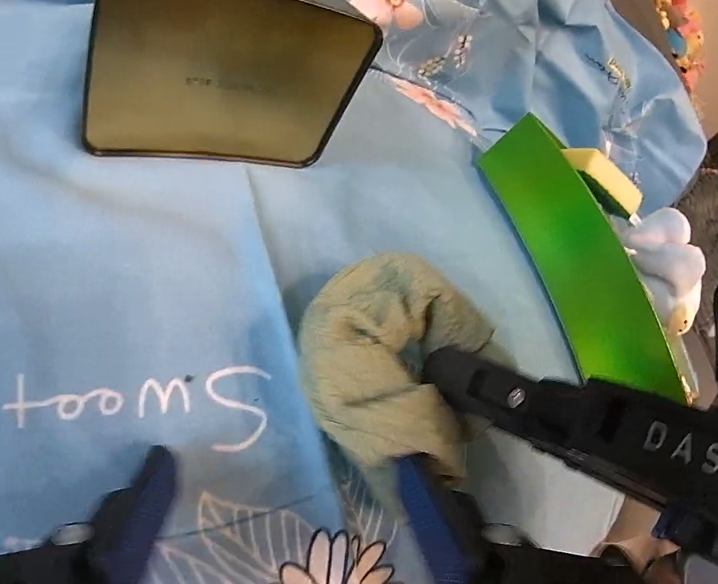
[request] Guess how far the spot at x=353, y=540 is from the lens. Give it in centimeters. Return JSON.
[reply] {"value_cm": 12.1}
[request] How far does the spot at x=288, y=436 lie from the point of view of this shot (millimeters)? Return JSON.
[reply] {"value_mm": 130}
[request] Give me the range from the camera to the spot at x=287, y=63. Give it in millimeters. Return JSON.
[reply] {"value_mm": 160}
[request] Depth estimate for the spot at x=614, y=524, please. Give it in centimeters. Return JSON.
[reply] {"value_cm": 23.5}
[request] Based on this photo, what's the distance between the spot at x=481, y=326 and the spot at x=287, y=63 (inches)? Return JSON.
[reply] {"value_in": 5.4}
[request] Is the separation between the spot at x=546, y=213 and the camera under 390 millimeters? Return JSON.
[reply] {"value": true}
